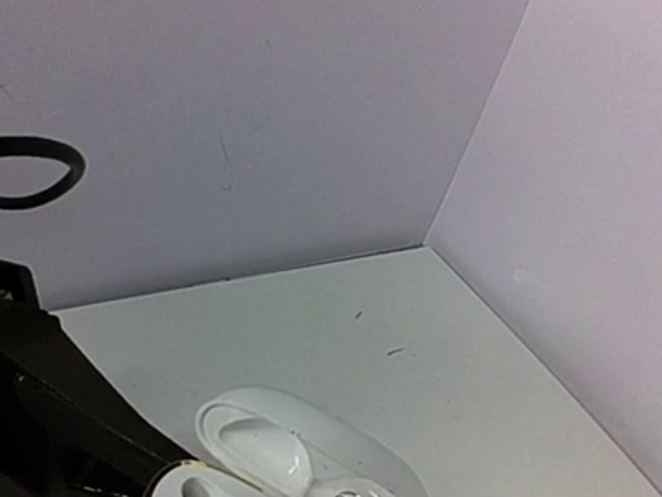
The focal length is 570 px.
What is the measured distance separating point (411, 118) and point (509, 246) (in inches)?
8.34

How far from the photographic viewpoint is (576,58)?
1.955ft

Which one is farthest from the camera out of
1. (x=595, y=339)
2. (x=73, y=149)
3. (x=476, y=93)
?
(x=476, y=93)

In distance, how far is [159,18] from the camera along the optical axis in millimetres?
419

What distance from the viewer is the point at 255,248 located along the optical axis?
646 millimetres

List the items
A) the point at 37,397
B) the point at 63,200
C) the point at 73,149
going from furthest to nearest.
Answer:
the point at 63,200, the point at 73,149, the point at 37,397

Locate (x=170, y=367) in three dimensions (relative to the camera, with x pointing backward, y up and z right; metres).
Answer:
(-0.505, -0.109, -0.149)

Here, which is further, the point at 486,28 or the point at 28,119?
the point at 486,28

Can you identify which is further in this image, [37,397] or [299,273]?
[299,273]

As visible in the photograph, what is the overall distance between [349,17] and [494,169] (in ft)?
0.994

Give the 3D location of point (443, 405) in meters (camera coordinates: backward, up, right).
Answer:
(-0.567, -0.162, 0.117)

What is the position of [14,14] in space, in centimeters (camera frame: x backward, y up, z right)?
(-34.7, 17.5, -23.0)

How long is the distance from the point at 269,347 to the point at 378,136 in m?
0.270

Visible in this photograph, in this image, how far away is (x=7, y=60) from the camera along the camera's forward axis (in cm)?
36.6

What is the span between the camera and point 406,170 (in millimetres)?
713

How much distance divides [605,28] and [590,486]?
0.503m

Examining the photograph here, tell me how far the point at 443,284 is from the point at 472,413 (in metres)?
0.217

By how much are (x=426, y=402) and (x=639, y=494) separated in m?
0.277

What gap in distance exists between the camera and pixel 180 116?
489 mm

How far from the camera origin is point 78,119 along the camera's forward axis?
0.432 m

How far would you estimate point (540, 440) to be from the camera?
0.563m

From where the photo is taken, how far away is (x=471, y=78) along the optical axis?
0.669 meters

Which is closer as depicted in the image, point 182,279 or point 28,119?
point 28,119
